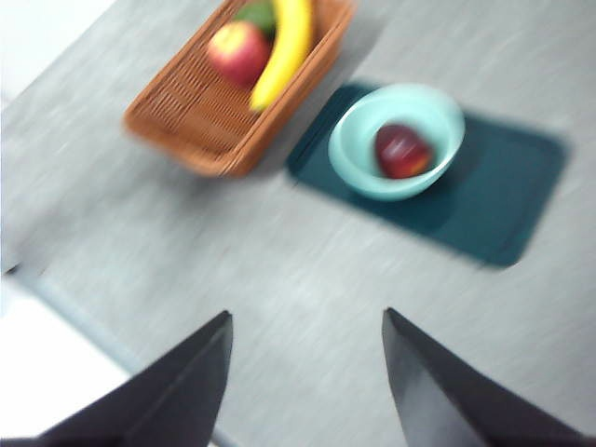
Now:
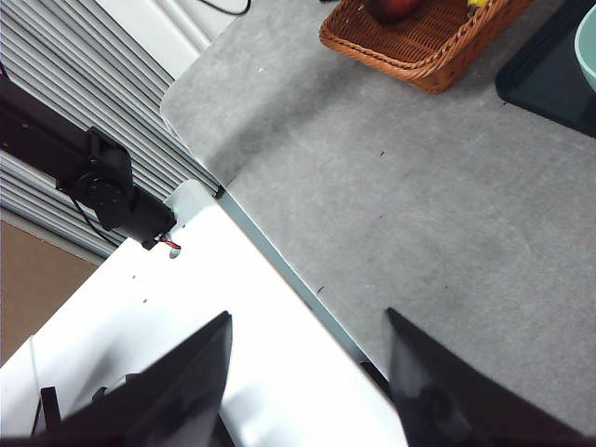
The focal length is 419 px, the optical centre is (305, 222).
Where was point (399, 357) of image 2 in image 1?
on the gripper
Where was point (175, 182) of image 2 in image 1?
out of view
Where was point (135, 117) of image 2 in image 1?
out of view
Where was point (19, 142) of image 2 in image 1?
out of view
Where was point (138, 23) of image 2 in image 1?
out of view
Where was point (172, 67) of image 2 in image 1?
out of view
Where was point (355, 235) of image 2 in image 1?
[184, 315]
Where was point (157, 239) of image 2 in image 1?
out of view
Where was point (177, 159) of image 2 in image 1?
out of view
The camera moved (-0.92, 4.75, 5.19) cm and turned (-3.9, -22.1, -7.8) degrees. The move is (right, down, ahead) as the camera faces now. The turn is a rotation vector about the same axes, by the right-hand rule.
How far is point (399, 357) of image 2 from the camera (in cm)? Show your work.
Match in image 1: it moves with the camera, so can't triangulate
Depth ≈ 10.3 cm
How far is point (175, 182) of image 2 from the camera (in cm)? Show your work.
Match in image 1: out of view, so can't triangulate
Depth ≈ 164.4 cm
